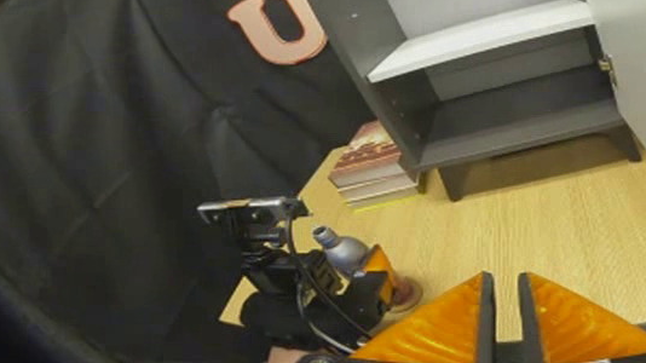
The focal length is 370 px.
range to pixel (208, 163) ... 59.3 in.
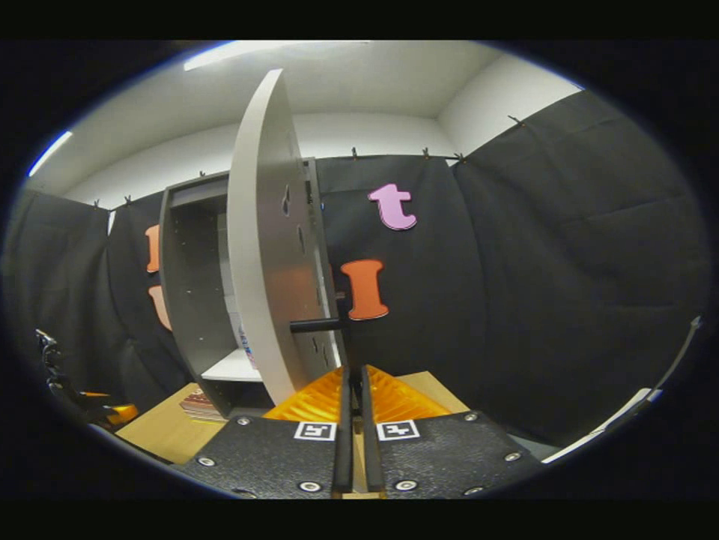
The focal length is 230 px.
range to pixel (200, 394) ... 24.1 in.
